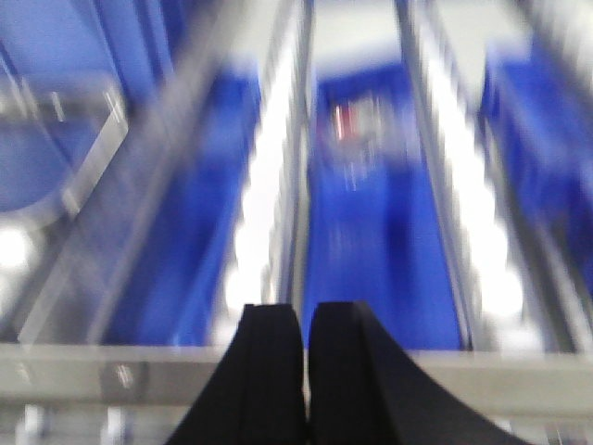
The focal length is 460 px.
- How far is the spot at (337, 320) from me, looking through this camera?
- 10.2 centimetres
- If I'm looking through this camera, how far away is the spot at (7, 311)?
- 30.7 centimetres
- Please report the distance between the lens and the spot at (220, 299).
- 30.1 centimetres
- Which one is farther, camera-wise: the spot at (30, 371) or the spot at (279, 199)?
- The spot at (279, 199)
